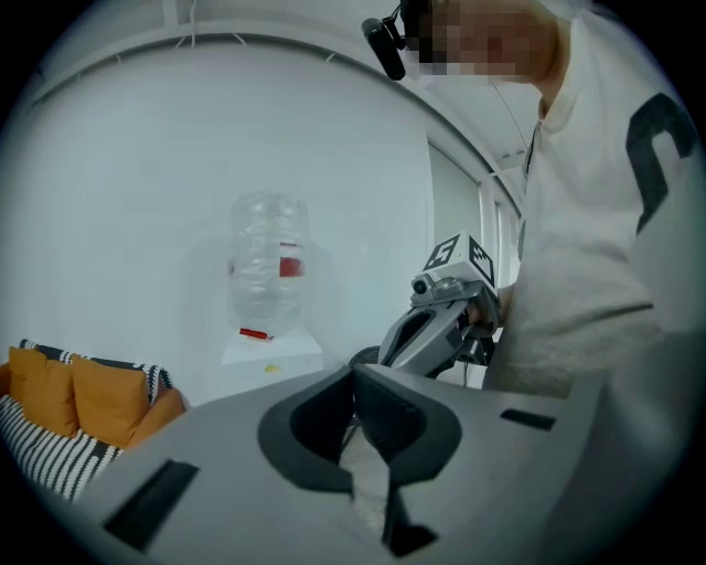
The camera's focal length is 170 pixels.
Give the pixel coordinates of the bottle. (270,264)
